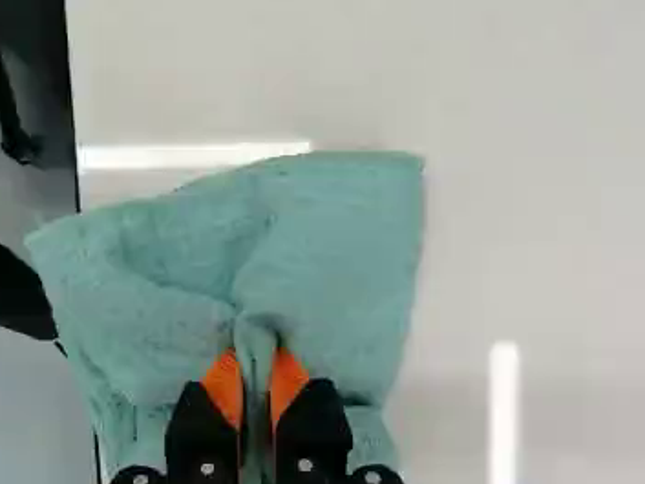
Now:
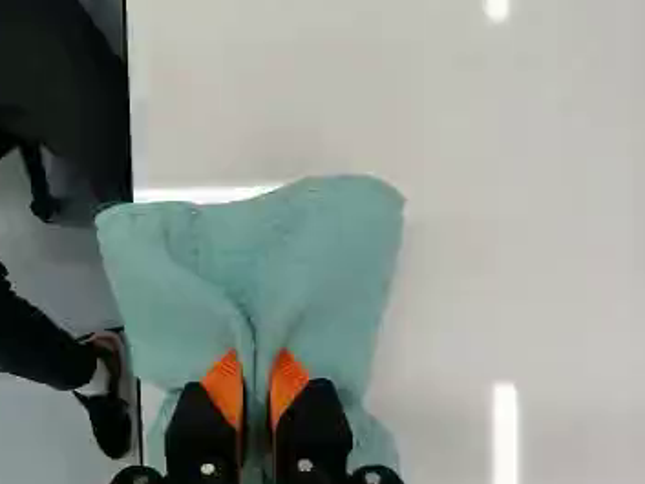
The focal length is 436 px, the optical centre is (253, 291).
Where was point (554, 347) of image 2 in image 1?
[637, 216]
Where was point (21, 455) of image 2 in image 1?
[6, 412]
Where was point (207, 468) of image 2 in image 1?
moved
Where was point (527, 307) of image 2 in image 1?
[603, 162]
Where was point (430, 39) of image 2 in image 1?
out of view
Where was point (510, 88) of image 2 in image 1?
out of view
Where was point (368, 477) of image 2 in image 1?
on the gripper
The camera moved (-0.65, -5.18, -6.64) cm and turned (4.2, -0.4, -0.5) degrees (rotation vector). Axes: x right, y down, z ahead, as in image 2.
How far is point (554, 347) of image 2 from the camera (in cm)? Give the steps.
Same point in image 1: (637, 216)
Lens distortion: small
Without the rotation = (637, 216) rotated by (-4.2, 0.4, 0.5) degrees = (639, 252)
Parallax in y = 252 - 347 = -95 px
Pixels from centre = 252 - 291 = -39 px
Depth = (focal length * move down - pixels from centre * move ahead) / parallax = (436 * (-5.18) - (-39) * (-6.64)) / (-95) = (-2258.48 - 258.96) / (-95) = -2517.44 / (-95) = 26.5 cm
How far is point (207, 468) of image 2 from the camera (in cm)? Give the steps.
Same point in image 1: it moved, so can't triangulate
Estimated depth: about 12.4 cm
